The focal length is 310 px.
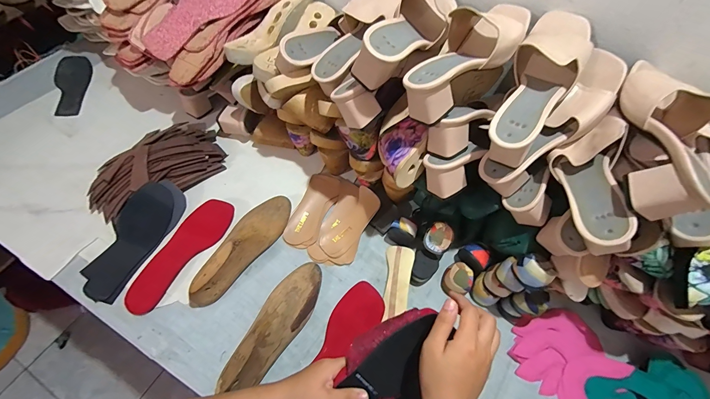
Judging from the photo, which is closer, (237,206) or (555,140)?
(555,140)

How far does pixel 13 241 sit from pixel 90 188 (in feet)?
0.534

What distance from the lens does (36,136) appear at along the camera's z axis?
0.673 m

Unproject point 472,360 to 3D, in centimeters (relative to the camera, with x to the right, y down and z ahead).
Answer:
(11.7, 16.0, 31.0)

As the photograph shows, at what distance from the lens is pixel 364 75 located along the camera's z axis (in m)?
0.411

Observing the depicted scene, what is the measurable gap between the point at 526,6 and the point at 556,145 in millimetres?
220

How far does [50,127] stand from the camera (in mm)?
691

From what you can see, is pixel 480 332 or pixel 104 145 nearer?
pixel 480 332

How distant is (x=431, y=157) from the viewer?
47.5 centimetres

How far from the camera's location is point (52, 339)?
3.971 ft

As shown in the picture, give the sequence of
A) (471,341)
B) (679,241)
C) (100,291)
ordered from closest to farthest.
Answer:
(471,341), (679,241), (100,291)

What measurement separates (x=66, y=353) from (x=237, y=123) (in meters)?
1.223

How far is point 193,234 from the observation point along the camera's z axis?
0.595m

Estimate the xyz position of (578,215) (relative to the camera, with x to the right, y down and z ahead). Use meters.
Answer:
(0.288, 0.021, 0.401)

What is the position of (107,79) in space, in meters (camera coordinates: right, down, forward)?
(-0.641, -0.311, 0.807)

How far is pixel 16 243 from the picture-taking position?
58.6 cm

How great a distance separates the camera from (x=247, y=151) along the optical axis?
709 millimetres

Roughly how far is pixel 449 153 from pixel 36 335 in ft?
5.513

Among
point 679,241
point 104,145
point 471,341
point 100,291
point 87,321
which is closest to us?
point 471,341

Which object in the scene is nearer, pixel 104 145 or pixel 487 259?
pixel 487 259

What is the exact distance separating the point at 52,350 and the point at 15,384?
143mm

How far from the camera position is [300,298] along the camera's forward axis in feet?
1.766

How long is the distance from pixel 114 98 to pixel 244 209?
18.88 inches
